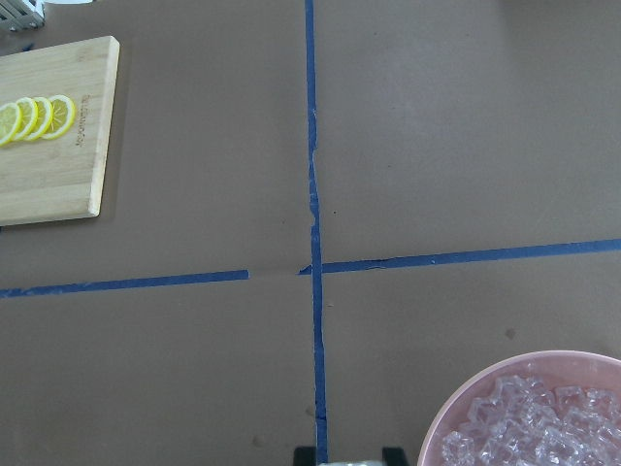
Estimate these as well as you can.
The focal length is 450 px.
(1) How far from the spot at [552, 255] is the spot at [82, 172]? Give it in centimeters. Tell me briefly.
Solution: Estimated: 51.1 centimeters.
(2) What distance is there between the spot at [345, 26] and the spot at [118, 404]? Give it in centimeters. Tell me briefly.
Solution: 48.3 centimeters
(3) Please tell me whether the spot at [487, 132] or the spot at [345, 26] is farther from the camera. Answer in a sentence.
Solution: The spot at [345, 26] is the farther one.
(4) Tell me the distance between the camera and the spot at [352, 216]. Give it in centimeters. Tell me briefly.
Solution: Close to 46.0 centimeters.
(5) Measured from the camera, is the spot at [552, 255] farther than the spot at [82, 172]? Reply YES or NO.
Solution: NO
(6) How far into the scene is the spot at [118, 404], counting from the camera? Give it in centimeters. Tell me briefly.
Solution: Roughly 45.7 centimeters from the viewpoint.
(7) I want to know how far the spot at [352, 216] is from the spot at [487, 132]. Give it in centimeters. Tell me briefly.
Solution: Best guess: 16.0 centimeters.
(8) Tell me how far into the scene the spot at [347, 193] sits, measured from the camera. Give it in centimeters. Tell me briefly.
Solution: 46.8 centimeters, roughly.
